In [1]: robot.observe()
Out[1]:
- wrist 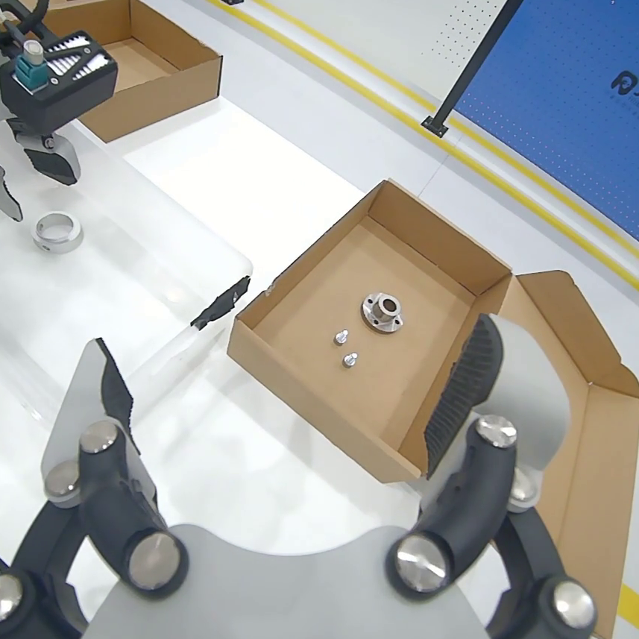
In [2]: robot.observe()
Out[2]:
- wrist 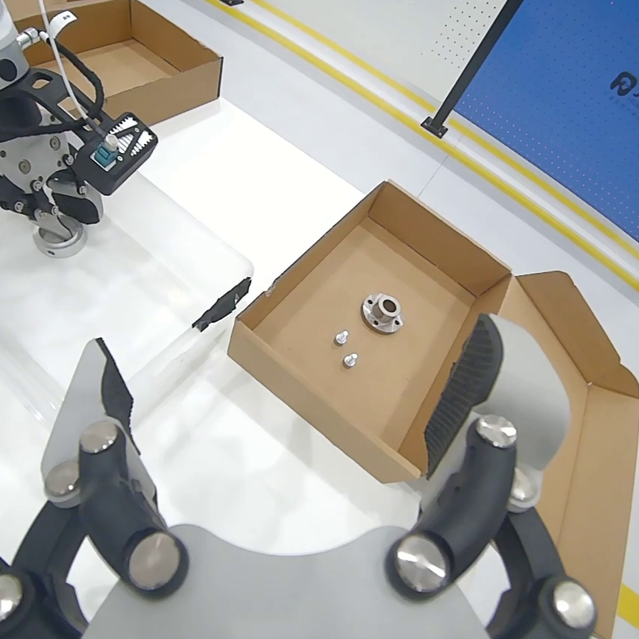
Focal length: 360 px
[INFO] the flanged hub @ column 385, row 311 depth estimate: 433 millimeters.
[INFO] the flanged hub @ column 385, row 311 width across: 48 millimeters.
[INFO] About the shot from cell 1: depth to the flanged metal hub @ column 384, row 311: 433 millimeters.
